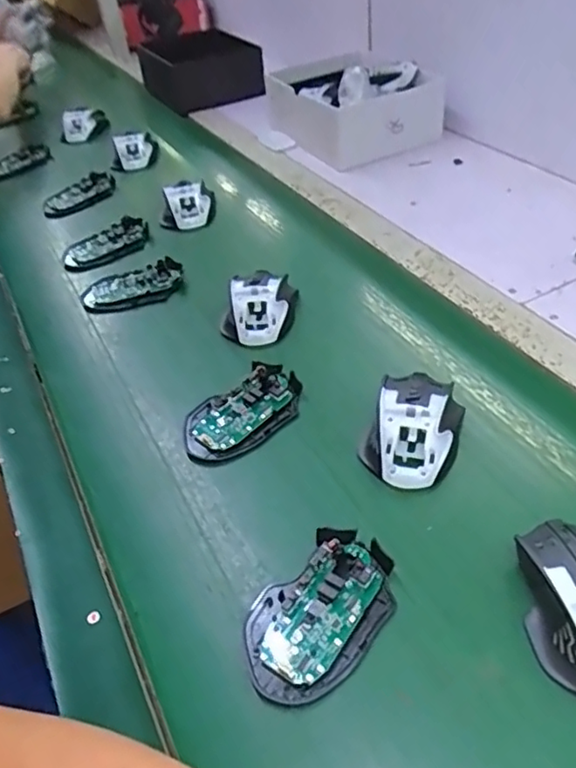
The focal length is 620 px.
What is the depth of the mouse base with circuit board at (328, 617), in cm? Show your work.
Endpoints: (381, 548), (255, 689)
True span ≈ 12.1 cm
Apparent span = √((381 - 255)² + (689 - 548)²) = 189 px
Distance = focal length · true span / apparent span = 620 · 12.1 / 189 = 39.7 cm
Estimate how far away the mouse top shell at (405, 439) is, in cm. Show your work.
Endpoints: (429, 375), (392, 488)
True span ≈ 9.5 cm
Apparent span = √((429 - 392)² + (488 - 375)²) = 119 px
Distance = focal length · true span / apparent span = 620 · 9.5 / 119 = 49.5 cm
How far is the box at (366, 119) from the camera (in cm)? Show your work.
Endpoints: (274, 127), (444, 88)
True span ≈ 28.1 cm
Apparent span = √((444 - 274)² + (127 - 88)²) = 174 px
Distance = focal length · true span / apparent span = 620 · 28.1 / 174 = 100.1 cm
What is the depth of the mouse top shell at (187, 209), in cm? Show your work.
Endpoints: (163, 211), (215, 211)
True span ≈ 7.1 cm
Apparent span = 215 - 163 = 52 px
Distance = focal length · true span / apparent span = 620 · 7.1 / 52 = 84.7 cm
